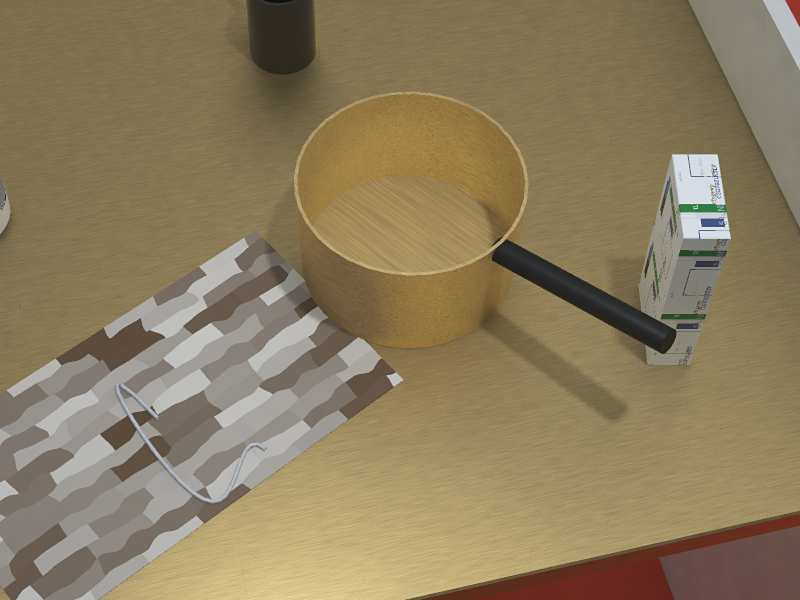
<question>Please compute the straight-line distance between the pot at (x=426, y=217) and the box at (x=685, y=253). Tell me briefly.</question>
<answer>roughly 1.0 feet</answer>
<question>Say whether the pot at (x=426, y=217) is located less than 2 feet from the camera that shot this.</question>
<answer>No.</answer>
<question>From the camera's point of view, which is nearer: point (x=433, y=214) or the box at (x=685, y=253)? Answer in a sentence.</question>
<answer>I'd say the box at (x=685, y=253).</answer>
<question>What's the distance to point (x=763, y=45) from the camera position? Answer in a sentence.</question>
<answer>It's 4.7 feet away.</answer>
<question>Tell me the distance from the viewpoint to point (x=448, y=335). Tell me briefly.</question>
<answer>Roughly 4.4 feet.</answer>
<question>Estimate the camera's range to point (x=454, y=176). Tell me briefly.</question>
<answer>4.8 feet, roughly.</answer>
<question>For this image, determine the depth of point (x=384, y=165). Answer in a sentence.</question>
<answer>Its depth is about 4.8 feet.</answer>
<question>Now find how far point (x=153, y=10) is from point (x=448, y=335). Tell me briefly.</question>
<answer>Somewhere around 1.6 feet.</answer>
